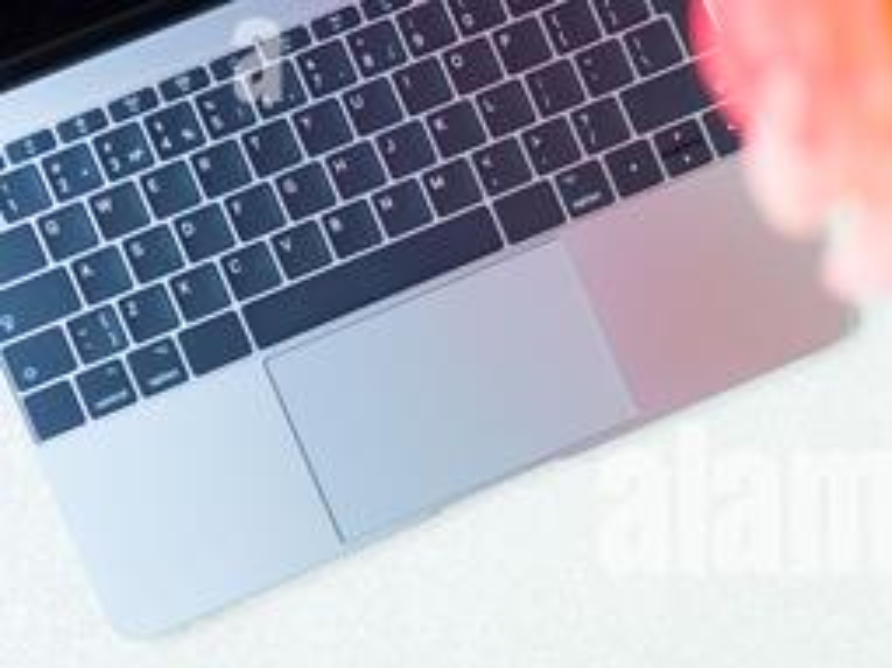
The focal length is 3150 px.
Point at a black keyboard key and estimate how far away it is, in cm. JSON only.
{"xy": [372, 278], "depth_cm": 111.6}
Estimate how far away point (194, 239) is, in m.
1.116
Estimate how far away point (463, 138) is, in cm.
111.7
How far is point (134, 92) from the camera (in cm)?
111.8
